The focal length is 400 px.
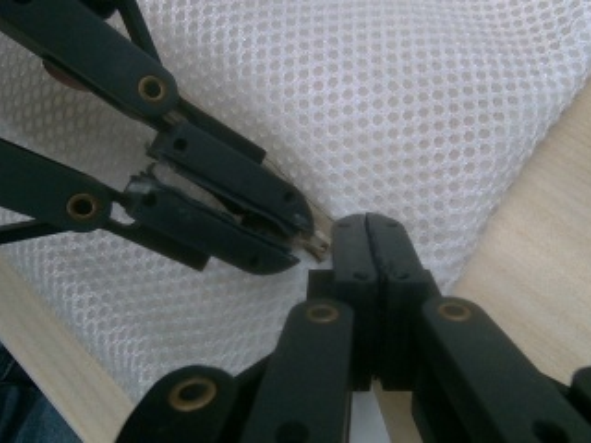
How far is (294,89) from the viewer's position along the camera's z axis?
12.0cm

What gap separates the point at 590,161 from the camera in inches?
4.20

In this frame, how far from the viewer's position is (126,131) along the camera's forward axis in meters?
0.133

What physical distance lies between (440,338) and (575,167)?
0.277 ft

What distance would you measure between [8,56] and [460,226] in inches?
6.18

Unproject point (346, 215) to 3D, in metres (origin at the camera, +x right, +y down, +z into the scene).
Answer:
(0.014, -0.002, 0.112)

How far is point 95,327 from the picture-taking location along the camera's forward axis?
0.123 meters

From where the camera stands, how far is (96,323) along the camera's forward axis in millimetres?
123

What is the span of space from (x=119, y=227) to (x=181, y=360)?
1.72 inches

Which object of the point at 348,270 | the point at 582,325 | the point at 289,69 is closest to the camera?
the point at 348,270

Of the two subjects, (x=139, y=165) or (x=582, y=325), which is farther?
(x=139, y=165)

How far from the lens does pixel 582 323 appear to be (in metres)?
0.100

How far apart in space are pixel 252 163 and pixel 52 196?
0.135 ft

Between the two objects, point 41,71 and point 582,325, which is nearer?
point 582,325

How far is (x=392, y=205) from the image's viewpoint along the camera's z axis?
4.31 inches

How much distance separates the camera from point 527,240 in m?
0.107

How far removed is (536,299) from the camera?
0.340 feet

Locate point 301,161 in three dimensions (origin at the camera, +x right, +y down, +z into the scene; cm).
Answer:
(0.2, -1.7, 11.6)

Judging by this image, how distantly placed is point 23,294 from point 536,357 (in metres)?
0.158

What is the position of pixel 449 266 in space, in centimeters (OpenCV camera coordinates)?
(4.2, 1.2, 10.6)

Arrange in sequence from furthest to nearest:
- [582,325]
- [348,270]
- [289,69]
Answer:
[289,69] → [582,325] → [348,270]

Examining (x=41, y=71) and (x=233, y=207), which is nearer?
(x=233, y=207)

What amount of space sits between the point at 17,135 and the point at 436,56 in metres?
0.139
